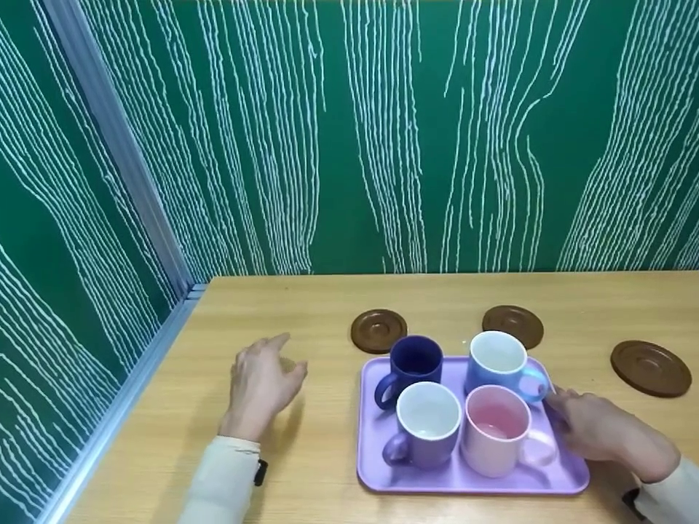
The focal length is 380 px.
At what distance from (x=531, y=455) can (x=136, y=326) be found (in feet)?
2.50

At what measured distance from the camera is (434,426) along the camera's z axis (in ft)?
1.52

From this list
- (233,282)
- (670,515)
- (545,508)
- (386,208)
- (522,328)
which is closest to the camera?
(670,515)

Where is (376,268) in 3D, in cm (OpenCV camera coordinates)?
(6.4, 1.4, 89.0)

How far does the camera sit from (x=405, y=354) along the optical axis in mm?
569

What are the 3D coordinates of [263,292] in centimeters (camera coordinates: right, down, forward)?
(-19.3, 6.8, 86.9)

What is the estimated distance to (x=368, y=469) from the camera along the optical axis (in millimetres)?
523

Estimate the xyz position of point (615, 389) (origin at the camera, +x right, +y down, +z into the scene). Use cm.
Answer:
(43.0, 20.5, 60.5)

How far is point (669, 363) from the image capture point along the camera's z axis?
609 mm

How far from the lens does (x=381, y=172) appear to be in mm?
751

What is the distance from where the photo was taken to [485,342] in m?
0.57

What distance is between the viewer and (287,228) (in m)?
0.85

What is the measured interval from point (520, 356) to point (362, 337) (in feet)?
0.94

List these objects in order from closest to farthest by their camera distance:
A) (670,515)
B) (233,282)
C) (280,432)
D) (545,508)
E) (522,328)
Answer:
(670,515)
(545,508)
(280,432)
(522,328)
(233,282)

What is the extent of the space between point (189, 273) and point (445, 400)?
2.298 ft

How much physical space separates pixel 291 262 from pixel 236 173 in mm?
238

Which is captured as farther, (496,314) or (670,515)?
(496,314)

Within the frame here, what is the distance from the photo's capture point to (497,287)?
32.43 inches

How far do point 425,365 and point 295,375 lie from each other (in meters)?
0.19

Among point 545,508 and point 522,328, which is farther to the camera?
point 522,328

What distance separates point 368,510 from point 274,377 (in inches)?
8.27

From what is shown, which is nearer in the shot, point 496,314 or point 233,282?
point 496,314

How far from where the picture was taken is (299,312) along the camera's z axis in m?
0.81
